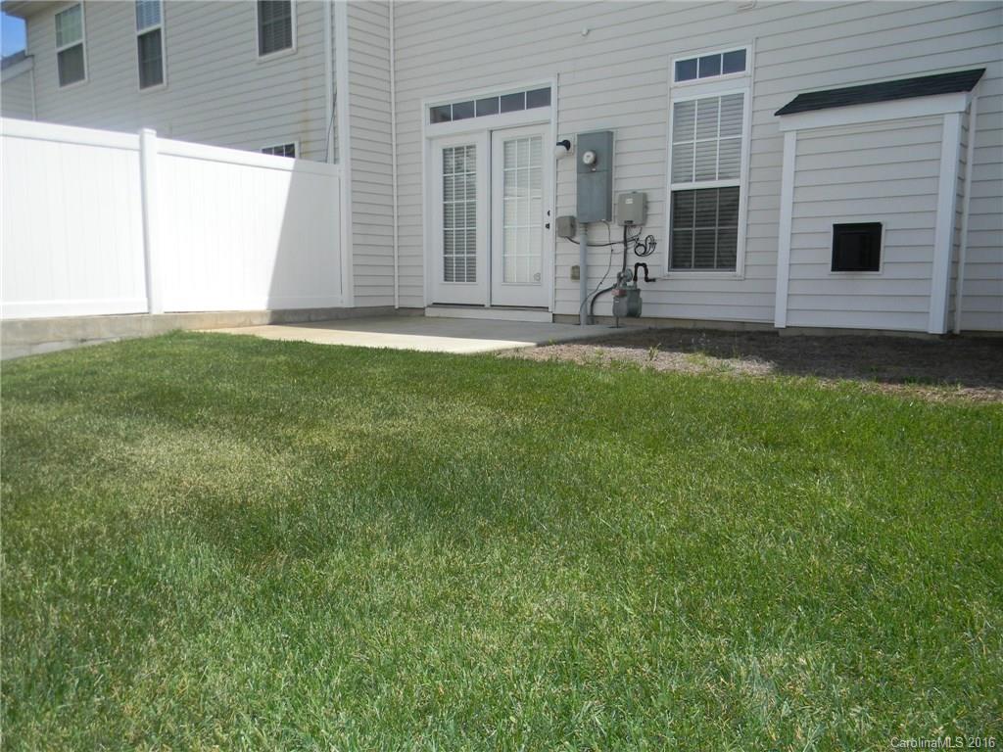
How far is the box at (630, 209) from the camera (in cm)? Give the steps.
Edge pixels: (631, 191), (631, 226)
Physical size ≈ 36.4 cm
Size in the image = 226 - 191 = 35 px
Focal length ≈ 810 px
Distance from the camera = focal length × physical size / size in the image = 810 × 36.4 / 35 = 842.4 cm
